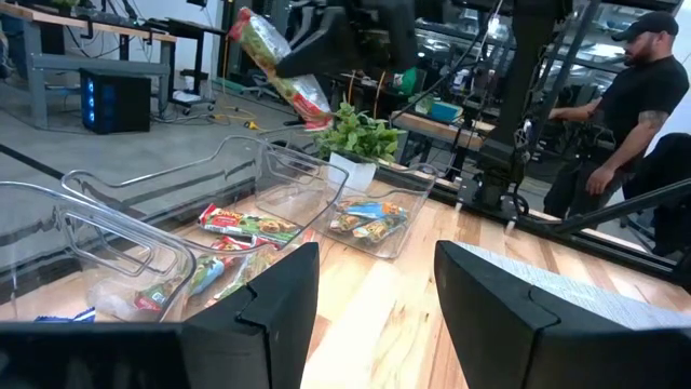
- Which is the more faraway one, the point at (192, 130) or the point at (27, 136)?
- The point at (192, 130).
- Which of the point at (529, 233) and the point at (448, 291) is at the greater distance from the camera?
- The point at (529, 233).
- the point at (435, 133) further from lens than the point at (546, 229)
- Yes.
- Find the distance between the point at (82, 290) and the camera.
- 11.8 inches.
